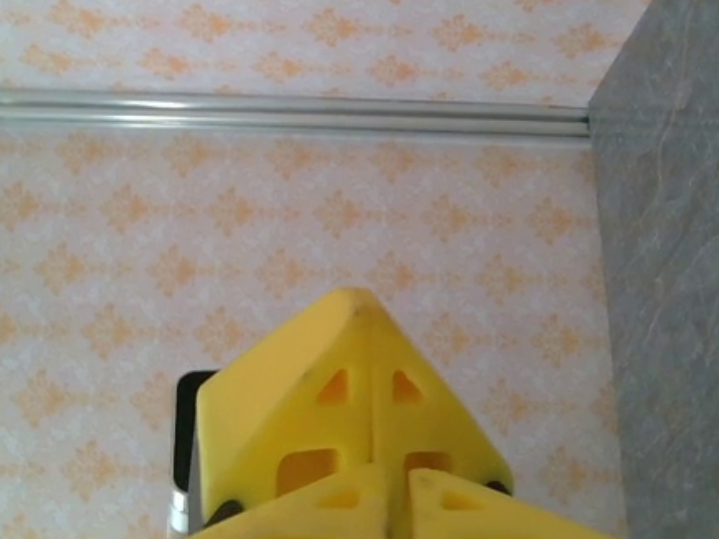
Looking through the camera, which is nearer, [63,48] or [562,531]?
[562,531]

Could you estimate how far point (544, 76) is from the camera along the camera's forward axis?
2.263 feet

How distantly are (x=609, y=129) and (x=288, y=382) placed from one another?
0.621m

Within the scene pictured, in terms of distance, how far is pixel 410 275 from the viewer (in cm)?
72.8

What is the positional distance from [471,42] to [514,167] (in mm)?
177

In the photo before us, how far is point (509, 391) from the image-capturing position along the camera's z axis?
0.693m

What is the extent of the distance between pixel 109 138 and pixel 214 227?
170 millimetres

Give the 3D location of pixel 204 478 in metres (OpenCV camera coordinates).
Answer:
(-0.023, 0.031, 0.098)

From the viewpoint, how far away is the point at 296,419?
9.8 centimetres

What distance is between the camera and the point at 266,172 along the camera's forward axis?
30.03 inches

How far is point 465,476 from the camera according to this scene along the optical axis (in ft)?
0.345

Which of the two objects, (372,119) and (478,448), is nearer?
(478,448)

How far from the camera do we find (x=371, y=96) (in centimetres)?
75.0

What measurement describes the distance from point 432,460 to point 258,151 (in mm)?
696

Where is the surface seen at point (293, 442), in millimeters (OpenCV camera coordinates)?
(-10, 26, 98)

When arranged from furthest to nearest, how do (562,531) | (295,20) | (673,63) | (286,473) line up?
1. (295,20)
2. (673,63)
3. (286,473)
4. (562,531)

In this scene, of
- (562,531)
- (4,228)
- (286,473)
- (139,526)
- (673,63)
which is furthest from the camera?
(4,228)

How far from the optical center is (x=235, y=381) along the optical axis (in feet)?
0.369

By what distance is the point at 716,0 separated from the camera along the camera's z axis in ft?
1.412

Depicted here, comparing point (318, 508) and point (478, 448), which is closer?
point (318, 508)

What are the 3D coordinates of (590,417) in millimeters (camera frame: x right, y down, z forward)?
(249, 159, 682)

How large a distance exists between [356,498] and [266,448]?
0.066 feet

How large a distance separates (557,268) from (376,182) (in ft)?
0.763
